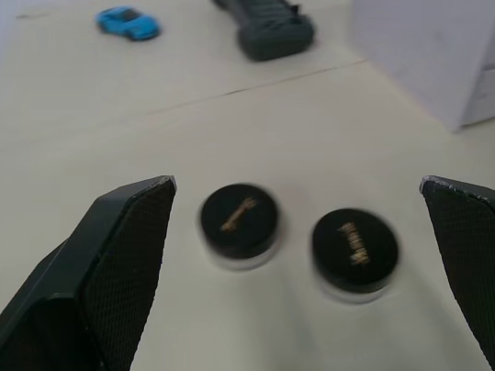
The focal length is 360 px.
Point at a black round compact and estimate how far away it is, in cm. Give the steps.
Position in the image: (354, 242)
Endpoints: (355, 209), (355, 302)
Span in the image = 302 - 209 = 93 px
Real span ≈ 5.4 cm
Depth = focal length · real span / span in the image = 360 · 5.4 / 93 = 20.9 cm
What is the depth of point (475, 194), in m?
0.08
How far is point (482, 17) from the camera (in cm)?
25.6
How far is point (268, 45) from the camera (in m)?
0.40
